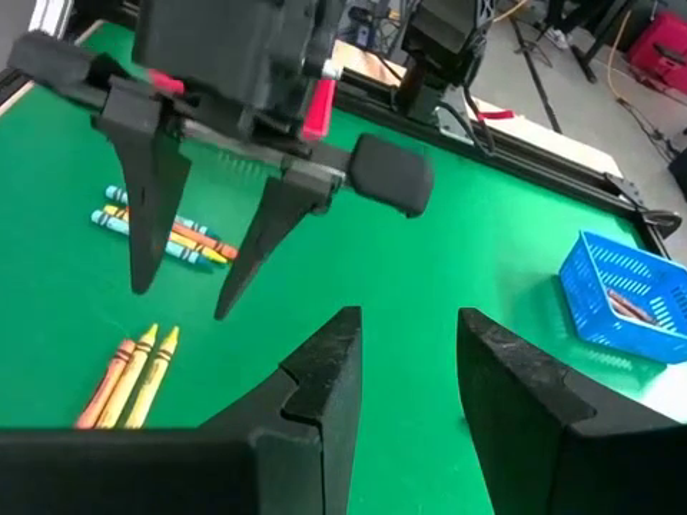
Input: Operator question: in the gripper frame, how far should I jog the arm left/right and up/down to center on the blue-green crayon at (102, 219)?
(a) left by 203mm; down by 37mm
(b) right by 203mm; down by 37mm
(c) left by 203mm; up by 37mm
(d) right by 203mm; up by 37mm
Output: a
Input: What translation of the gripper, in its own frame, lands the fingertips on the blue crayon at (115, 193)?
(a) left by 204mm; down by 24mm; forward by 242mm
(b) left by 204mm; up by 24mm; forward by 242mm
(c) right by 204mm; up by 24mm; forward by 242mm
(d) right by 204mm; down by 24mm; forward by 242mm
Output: a
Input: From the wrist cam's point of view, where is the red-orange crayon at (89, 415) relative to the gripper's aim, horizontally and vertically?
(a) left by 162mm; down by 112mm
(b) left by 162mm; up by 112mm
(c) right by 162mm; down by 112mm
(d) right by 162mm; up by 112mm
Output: a
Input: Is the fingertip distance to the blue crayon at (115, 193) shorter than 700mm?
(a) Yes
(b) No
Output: a
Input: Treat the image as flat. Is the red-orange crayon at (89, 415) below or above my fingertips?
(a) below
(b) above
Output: a
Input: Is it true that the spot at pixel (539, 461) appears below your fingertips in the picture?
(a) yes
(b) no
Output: a
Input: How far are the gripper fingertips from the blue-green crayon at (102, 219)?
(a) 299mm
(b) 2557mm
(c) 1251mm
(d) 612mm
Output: a
